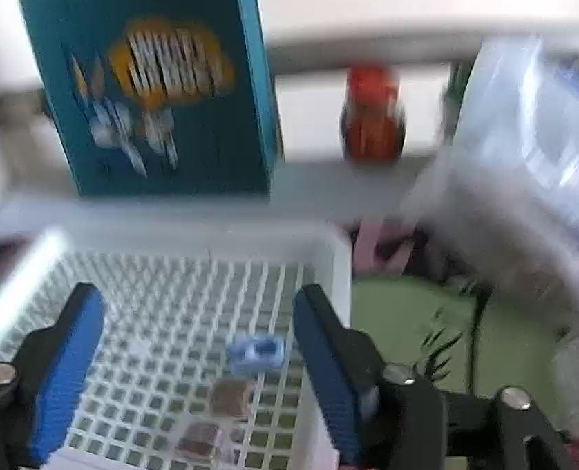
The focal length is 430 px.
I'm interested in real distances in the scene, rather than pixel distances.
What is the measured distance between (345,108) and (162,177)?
0.780 ft

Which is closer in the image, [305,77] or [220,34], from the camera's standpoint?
[220,34]

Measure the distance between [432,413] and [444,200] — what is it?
32.4cm

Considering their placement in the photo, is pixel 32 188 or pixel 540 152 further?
pixel 32 188

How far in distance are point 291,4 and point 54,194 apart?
3.941ft

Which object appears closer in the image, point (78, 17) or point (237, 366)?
point (237, 366)

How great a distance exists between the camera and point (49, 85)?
409 millimetres

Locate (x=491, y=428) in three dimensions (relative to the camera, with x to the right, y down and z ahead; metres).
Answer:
(0.045, 0.041, 0.076)

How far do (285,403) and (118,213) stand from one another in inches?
12.68

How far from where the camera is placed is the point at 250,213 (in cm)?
46.5

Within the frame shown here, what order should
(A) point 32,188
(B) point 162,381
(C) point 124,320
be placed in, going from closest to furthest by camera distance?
(B) point 162,381 → (C) point 124,320 → (A) point 32,188

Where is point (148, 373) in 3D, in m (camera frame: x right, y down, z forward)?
(-0.102, 0.107, 0.297)

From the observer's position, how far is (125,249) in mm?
403

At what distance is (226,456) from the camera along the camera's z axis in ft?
0.78

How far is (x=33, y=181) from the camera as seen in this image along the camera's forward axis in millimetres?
563

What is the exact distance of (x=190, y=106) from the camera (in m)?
0.44

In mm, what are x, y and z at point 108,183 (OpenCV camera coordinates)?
(-226, -62, 496)

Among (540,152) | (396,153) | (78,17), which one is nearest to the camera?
(540,152)

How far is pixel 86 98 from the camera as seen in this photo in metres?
0.43

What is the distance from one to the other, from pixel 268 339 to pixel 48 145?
60.3 cm

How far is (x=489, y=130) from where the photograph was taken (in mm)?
352

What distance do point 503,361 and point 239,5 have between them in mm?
385

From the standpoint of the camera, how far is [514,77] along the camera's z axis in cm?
25.8
